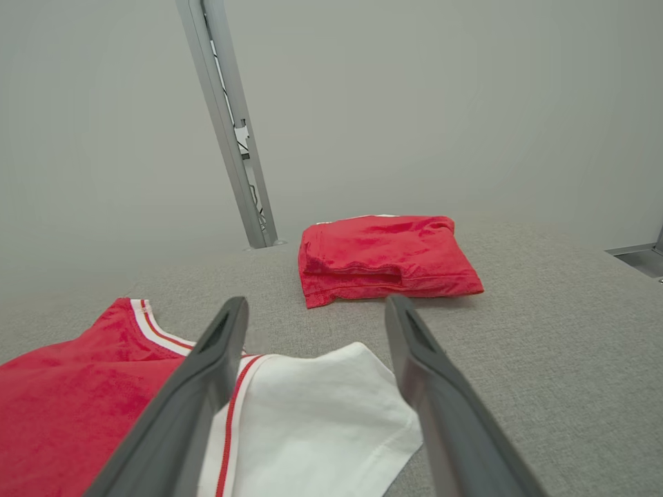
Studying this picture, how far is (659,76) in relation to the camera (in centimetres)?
71.2

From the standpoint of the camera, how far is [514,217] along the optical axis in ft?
1.540

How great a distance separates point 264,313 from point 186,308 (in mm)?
89

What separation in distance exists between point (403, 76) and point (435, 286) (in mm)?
526

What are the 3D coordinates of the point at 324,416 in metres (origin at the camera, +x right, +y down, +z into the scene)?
(-0.004, 0.093, 0.181)

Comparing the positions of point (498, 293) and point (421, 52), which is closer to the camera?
point (498, 293)

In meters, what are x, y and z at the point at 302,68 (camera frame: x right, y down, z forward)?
(-0.055, -0.326, 0.641)

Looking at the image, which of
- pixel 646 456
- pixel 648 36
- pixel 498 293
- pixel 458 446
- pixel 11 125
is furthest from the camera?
pixel 648 36

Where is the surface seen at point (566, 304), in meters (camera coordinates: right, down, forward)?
(0.196, 0.047, 0.288)

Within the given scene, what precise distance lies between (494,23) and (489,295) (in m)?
0.579

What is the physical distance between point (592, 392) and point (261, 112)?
64.5cm

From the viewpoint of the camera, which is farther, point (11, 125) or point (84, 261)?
point (84, 261)

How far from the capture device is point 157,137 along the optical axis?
0.644 meters

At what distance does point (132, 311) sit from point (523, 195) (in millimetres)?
812

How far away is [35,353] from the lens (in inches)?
9.95

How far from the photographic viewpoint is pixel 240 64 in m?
0.625

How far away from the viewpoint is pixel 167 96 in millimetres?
621

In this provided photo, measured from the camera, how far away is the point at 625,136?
759mm

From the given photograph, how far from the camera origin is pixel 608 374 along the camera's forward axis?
8.71 inches

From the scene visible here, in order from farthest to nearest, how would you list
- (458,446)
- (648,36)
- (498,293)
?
(648,36) > (498,293) > (458,446)

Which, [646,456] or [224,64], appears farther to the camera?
[224,64]

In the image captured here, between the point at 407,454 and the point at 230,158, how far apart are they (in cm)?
63.2

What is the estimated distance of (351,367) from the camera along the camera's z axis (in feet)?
0.584
